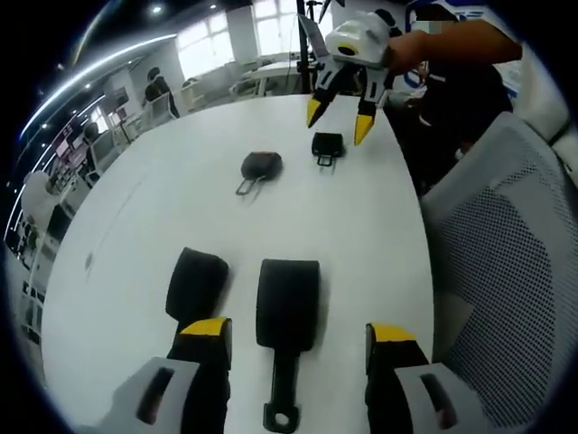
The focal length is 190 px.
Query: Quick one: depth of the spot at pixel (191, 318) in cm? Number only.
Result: 14.3
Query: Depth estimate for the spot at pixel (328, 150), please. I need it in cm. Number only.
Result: 27.6
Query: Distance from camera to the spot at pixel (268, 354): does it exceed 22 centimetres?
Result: No
